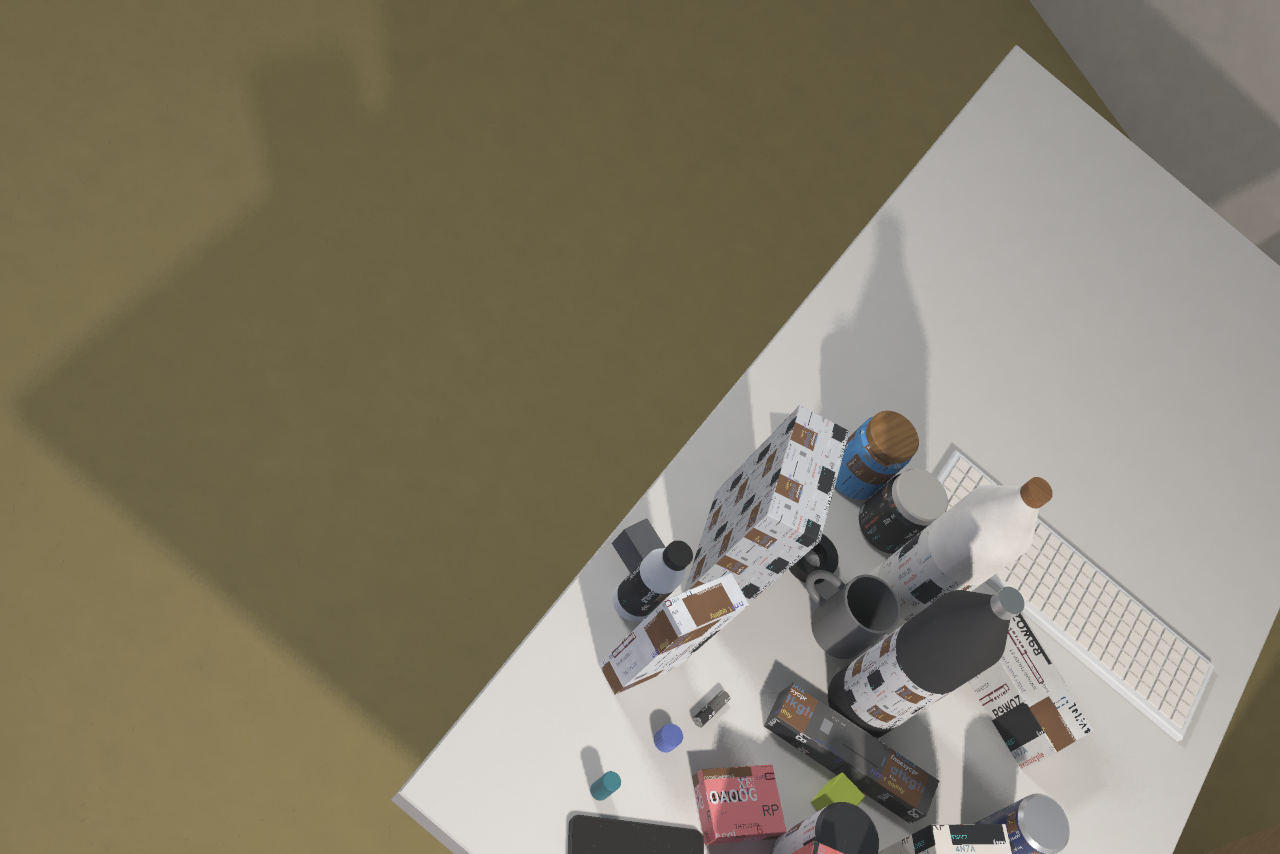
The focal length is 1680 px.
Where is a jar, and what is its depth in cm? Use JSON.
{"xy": [876, 454], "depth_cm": 199.5}
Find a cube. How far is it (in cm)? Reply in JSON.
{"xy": [837, 793], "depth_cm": 182.7}
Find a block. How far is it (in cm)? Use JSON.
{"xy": [637, 543], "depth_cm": 187.5}
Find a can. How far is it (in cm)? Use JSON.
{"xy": [1033, 825], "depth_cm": 180.1}
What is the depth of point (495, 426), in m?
3.00
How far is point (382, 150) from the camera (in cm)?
319.9
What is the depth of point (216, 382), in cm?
283.0
